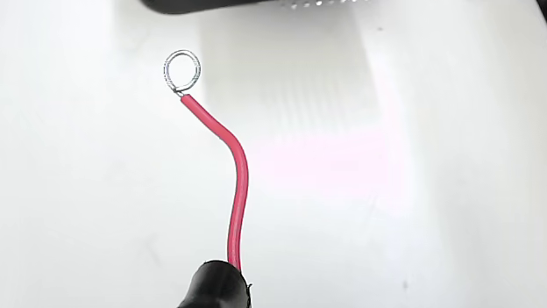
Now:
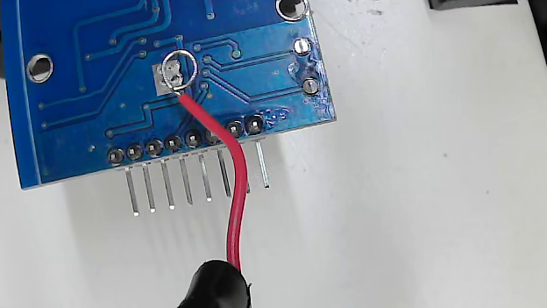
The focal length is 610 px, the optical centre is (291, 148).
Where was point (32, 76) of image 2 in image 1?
out of view
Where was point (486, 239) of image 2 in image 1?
[519, 130]
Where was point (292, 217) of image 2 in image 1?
[374, 104]
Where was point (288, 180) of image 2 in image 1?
[372, 81]
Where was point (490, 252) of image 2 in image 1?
[522, 138]
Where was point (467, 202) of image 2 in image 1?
[501, 103]
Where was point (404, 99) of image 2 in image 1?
[451, 39]
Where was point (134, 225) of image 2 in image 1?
[255, 105]
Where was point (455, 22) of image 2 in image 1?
[482, 0]
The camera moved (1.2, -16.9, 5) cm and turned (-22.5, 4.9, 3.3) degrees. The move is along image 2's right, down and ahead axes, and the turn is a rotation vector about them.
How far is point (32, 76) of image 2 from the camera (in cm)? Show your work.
In image 1: out of view, so can't triangulate
Depth: about 14.7 cm
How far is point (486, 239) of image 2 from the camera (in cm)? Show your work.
In image 1: (519, 130)
Lens distortion: too large to triangulate
Depth: about 23.1 cm
